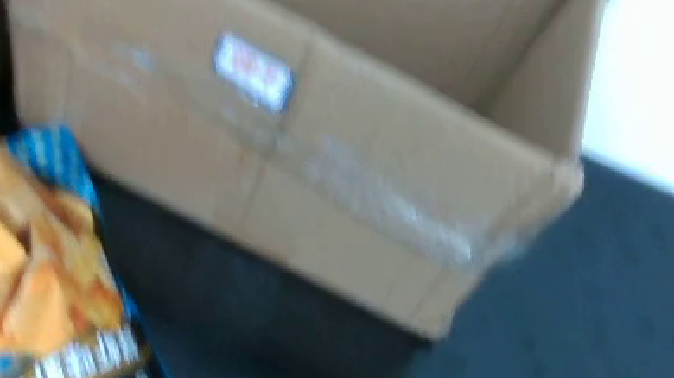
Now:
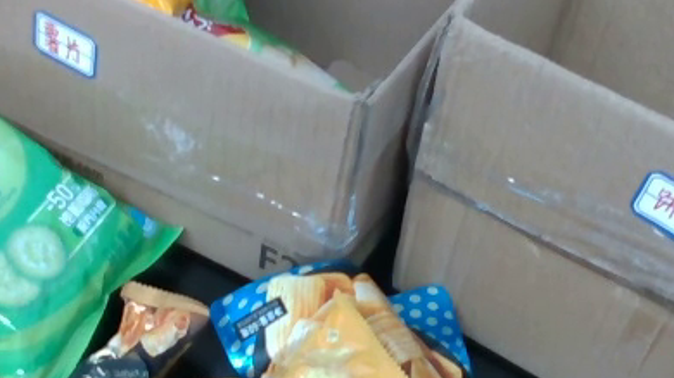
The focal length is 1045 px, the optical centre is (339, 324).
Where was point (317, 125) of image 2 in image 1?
out of view
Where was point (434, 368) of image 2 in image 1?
[58, 219]
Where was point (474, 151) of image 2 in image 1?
[63, 8]
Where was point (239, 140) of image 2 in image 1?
out of view
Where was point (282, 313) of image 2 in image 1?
out of view
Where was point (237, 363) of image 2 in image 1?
out of view
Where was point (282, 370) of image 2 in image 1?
out of view
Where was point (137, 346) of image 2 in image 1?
out of view
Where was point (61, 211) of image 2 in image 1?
out of view
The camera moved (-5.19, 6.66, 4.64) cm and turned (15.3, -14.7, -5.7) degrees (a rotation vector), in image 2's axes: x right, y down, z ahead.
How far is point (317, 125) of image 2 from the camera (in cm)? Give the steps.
Same point in image 1: out of view, so can't triangulate
Estimated depth: about 49.9 cm
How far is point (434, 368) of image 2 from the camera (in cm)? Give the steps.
Same point in image 1: (58, 219)
Lens distortion: small
Without the rotation = (58, 219) rotated by (-15.3, 14.7, 5.7) degrees = (330, 486)
Disparity in y = 486 - 368 = 118 px
Pixels from centre = 486 - 324 = 162 px
Depth = (focal length * move down - pixels from centre * move ahead) / disparity = (1045 * 6.66 - 162 * 4.64) / 118 = (6959.7 - 751.68) / 118 = 6208.02 / 118 = 52.6 cm
